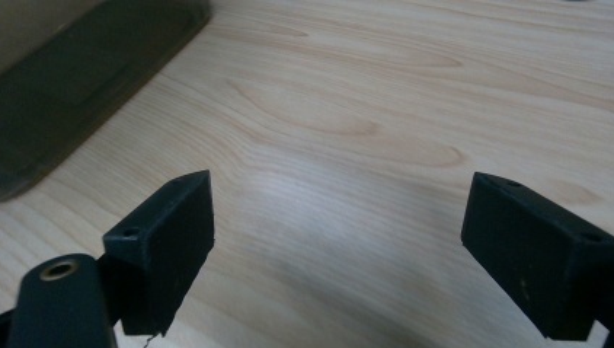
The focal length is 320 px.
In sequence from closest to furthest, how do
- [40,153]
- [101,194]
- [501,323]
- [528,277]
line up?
[528,277], [501,323], [101,194], [40,153]

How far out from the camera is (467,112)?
158 mm

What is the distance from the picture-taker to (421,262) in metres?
0.121

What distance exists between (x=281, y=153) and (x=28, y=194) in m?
0.138

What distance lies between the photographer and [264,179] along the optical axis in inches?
6.00

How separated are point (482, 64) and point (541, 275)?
14.3 cm

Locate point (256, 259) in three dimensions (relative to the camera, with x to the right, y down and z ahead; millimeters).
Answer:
(-21, 35, 130)

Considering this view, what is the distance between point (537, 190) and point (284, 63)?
15.1cm

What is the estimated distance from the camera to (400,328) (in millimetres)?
110

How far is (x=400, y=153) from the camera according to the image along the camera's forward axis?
150 mm

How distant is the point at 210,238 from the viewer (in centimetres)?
9.0

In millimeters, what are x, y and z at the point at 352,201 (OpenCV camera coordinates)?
(20, 12, 139)

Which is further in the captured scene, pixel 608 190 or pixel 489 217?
pixel 608 190

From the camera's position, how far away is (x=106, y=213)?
0.154 metres

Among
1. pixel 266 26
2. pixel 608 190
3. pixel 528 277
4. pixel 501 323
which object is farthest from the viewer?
pixel 266 26

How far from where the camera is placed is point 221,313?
0.120 metres

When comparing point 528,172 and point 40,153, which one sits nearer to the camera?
point 528,172

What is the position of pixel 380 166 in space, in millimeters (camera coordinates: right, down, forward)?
(34, -3, 147)

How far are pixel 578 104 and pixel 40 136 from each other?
29.8 centimetres

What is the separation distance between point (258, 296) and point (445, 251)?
0.075 meters

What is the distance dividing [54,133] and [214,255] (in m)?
0.143

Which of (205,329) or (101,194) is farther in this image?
(101,194)

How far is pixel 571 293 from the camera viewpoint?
2.46 inches
